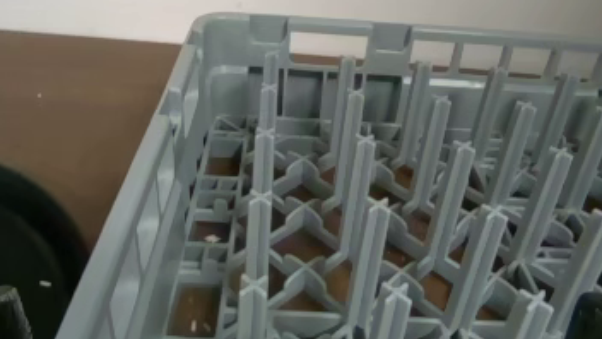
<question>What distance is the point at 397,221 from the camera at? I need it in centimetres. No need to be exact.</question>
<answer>about 37 centimetres</answer>
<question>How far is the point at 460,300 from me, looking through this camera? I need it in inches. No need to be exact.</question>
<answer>about 11 inches</answer>
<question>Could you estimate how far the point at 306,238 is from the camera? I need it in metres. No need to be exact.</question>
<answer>about 0.36 metres</answer>
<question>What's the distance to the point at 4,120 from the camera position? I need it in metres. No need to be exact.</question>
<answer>about 0.46 metres</answer>
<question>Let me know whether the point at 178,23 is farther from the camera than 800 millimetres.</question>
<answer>no</answer>
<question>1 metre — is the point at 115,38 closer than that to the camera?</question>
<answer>yes</answer>
